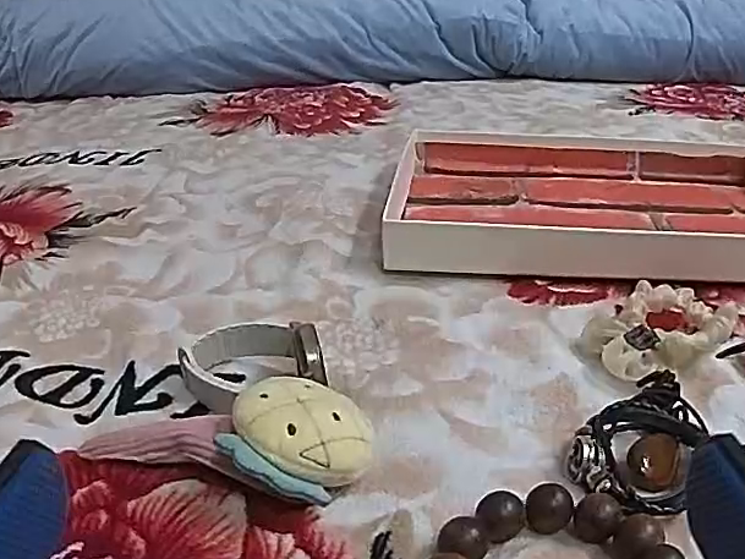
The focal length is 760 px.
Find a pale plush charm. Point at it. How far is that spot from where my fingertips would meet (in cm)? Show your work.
Where the fingertips would meet: pixel (370, 431), depth: about 13.1 cm
Pale plush charm: pixel (300, 425), depth: about 28.7 cm
Forward = object depth - fingertip depth = 28.7 - 13.1 = 15.6 cm
Right of the fingertips: about -2.8 cm
Down from the fingertips: about 3.9 cm
Total distance = sqrt(forward^2 + right^2 + down^2) = sqrt(15.6^2 + (-2.8)^2 + 3.9^2) = 16.3 cm
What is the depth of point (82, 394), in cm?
36.9
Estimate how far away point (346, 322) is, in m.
0.44
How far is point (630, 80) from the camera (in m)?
1.06
